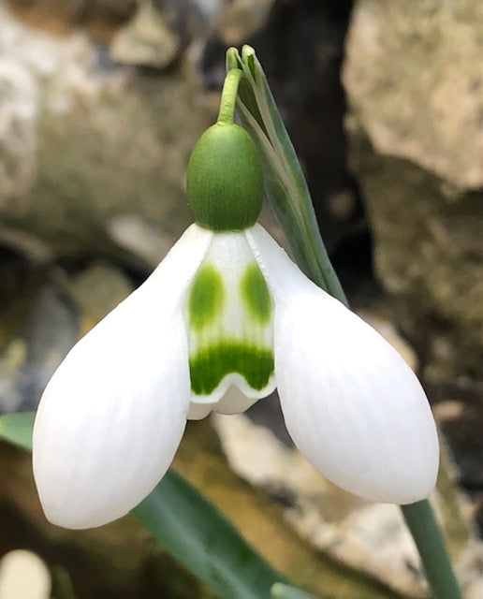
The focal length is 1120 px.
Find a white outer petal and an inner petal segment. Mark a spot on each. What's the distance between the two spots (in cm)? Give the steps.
White outer petal: at (120, 400), depth ≈ 6.9 cm
Inner petal segment: at (228, 327), depth ≈ 7.5 cm
Difference across the image ≈ 0.8 cm
Depth difference = 7.5 − 6.9 = 0.6 cm
Total distance = √(difference across the image² + depth difference²) = √(0.8² + 0.6²) = 1.0 cm
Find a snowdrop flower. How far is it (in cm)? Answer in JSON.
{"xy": [222, 348], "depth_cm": 7.5}
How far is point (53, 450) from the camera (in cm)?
7.0
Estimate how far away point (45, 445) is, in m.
0.070
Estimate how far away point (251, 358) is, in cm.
7.6
